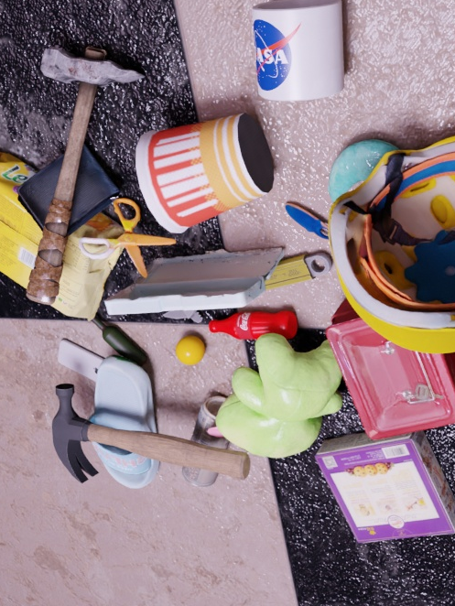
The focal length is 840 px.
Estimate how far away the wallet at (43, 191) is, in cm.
108.3
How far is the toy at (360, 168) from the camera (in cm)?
93.1
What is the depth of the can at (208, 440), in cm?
118.8
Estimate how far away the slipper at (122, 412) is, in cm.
123.0
